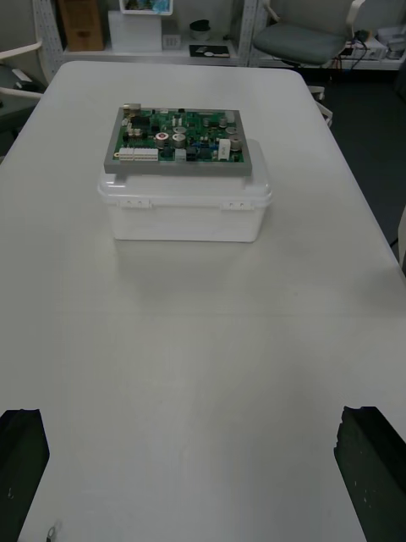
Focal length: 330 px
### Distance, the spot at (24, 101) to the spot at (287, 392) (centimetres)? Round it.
136

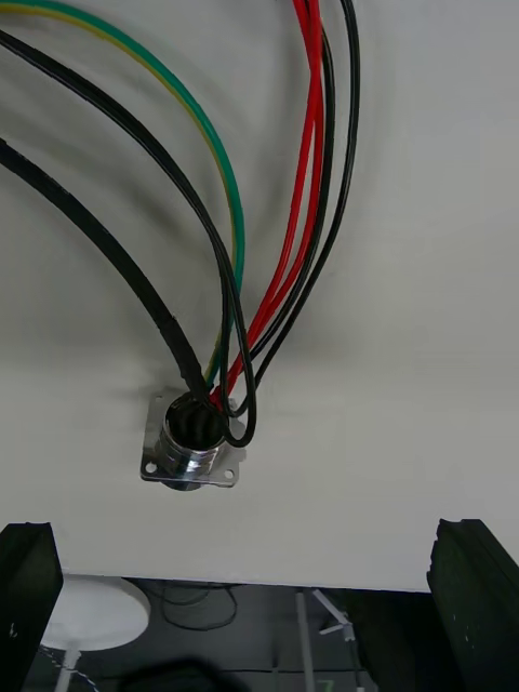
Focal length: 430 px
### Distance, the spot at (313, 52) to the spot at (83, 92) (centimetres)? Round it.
5

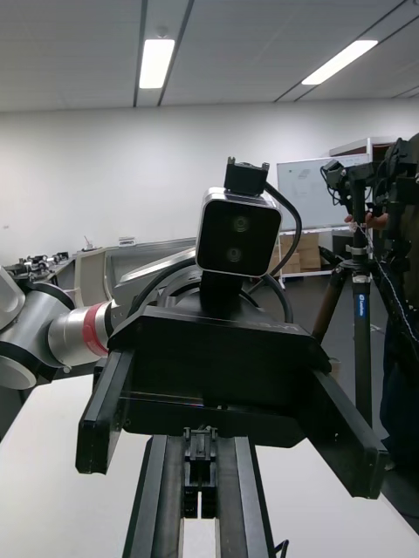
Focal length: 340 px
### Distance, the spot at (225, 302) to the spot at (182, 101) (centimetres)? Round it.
506

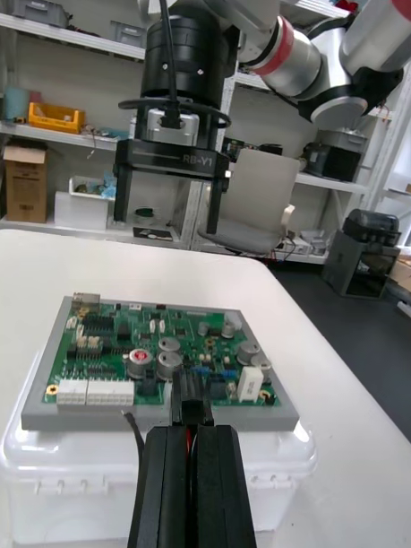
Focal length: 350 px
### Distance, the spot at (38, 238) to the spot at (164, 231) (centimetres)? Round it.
221

